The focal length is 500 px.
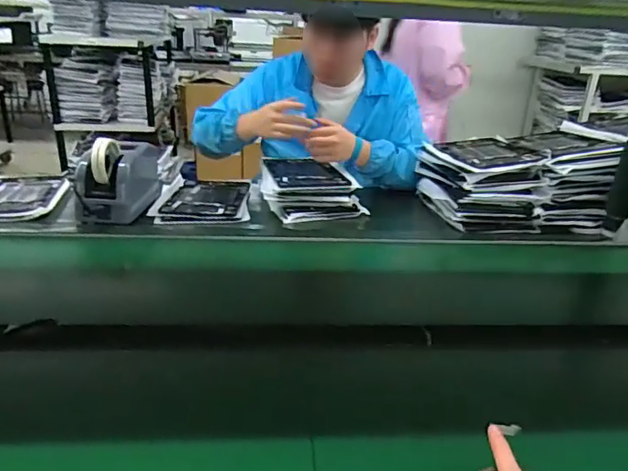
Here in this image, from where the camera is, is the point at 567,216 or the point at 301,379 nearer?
the point at 301,379

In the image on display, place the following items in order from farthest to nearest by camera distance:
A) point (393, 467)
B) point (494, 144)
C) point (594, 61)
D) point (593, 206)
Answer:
point (594, 61) → point (494, 144) → point (593, 206) → point (393, 467)

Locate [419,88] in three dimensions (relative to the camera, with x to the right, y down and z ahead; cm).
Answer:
(37.9, -52.9, 178.6)

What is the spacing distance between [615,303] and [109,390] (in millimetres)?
1039

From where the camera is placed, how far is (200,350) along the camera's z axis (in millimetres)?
853

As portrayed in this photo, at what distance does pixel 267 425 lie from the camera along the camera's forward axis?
2.922 feet

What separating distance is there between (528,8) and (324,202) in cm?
52.3

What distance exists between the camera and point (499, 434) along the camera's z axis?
0.436 metres

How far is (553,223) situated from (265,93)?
2.515ft

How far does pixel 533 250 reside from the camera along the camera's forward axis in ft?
3.605

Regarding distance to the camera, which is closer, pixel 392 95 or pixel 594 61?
pixel 392 95

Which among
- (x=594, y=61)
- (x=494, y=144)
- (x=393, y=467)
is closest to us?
(x=393, y=467)

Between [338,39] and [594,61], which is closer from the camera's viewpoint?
[338,39]

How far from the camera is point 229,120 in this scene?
3.991 ft

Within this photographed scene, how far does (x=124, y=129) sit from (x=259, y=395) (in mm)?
2071

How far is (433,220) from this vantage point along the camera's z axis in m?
1.173

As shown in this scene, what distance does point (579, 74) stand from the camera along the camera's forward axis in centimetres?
238.6

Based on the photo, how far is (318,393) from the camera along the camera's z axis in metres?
0.914

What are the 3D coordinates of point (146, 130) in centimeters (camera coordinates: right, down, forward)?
(-87.2, -55.0, 258.8)

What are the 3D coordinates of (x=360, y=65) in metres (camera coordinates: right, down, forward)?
(0.120, -0.441, 1.283)

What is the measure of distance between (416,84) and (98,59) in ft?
5.482

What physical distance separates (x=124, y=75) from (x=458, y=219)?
82.91 inches

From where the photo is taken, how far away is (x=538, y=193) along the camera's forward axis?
109.1 cm
